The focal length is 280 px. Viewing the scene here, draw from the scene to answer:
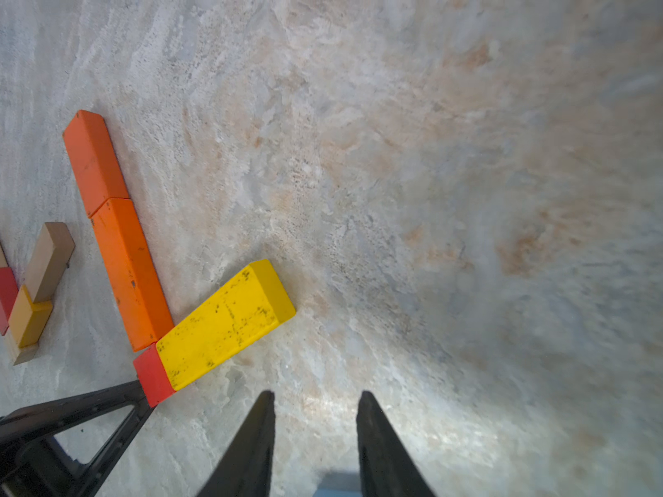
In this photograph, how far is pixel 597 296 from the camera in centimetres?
9.0

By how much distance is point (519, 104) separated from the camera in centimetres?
9.3

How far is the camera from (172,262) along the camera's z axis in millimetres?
170

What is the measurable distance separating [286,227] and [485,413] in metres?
0.106

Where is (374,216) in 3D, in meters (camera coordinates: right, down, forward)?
(0.017, -0.012, 0.115)

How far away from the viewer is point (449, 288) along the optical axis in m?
0.107

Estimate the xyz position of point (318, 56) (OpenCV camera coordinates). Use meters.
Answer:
(-0.006, -0.077, 0.119)

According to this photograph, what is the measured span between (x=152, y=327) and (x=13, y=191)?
0.249 m

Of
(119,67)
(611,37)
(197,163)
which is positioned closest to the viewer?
(611,37)

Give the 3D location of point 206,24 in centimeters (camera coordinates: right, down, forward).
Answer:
(-6.5, -10.9, 14.2)

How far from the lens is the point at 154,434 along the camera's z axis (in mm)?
195

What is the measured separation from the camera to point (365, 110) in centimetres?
11.3

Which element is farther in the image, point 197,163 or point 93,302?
point 93,302

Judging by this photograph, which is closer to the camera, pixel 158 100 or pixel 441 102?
pixel 441 102

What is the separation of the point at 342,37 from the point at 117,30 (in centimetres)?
16.2

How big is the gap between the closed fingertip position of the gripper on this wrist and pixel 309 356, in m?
0.041

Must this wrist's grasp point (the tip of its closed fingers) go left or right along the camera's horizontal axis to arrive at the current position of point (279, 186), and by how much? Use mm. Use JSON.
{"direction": "left", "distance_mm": 22}

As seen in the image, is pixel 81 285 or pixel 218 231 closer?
pixel 218 231

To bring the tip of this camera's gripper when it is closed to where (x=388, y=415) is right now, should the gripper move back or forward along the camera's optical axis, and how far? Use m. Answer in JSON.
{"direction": "forward", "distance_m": 0.026}

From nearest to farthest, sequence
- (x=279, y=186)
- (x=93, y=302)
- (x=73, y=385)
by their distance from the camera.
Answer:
(x=279, y=186) < (x=93, y=302) < (x=73, y=385)

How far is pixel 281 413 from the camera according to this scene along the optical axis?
0.476 feet

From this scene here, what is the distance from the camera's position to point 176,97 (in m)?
0.156

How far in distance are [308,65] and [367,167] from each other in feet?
0.166

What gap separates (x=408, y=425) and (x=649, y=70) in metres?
0.132

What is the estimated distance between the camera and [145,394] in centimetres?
17.6

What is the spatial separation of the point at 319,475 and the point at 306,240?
4.31 inches

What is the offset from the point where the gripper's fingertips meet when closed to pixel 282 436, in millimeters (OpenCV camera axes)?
(-22, 42, 51)
